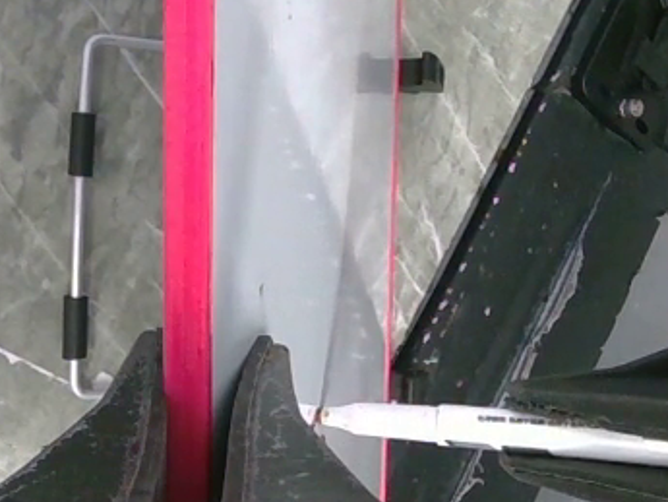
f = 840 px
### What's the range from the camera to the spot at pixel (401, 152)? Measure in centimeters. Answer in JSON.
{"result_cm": 42.6}

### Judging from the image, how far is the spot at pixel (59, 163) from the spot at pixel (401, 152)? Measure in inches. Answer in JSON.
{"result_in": 6.8}

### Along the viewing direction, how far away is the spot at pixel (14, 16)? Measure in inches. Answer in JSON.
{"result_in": 12.8}

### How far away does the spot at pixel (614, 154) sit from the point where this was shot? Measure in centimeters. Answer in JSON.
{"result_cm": 49.6}

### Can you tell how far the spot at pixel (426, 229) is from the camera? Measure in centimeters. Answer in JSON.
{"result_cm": 43.7}

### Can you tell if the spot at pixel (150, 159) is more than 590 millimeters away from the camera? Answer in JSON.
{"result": false}

